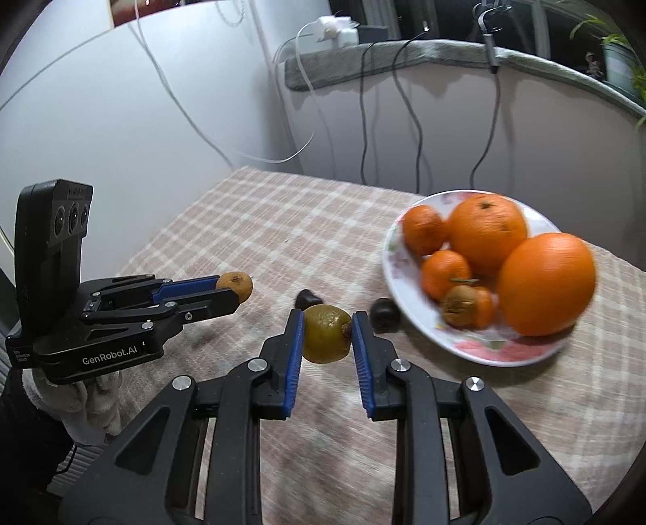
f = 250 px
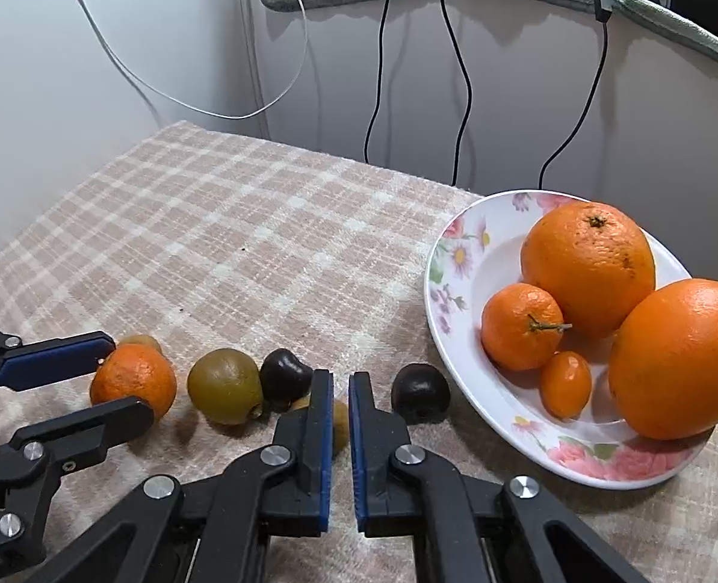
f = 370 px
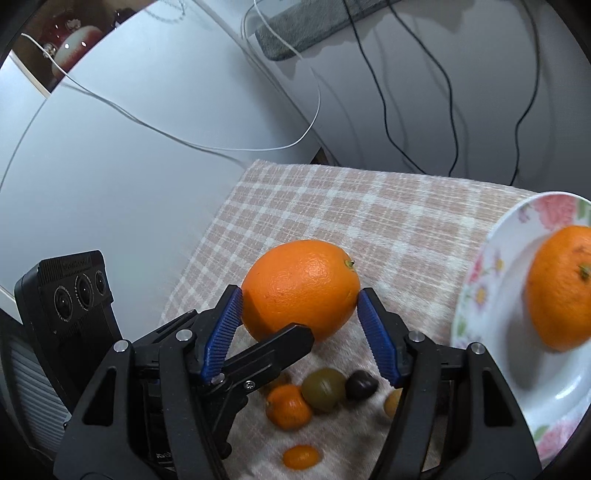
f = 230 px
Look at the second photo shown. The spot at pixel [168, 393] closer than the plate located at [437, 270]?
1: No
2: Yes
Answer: 2
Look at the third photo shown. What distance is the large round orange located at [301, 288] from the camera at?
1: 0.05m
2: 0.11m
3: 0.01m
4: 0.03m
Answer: 2
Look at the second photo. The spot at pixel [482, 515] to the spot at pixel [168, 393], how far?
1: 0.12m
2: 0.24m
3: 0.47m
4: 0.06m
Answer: 1
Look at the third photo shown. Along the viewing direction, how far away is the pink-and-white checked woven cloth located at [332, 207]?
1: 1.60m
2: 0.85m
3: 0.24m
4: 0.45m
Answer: 3
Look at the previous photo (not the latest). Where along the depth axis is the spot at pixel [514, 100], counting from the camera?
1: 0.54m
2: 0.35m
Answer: 2
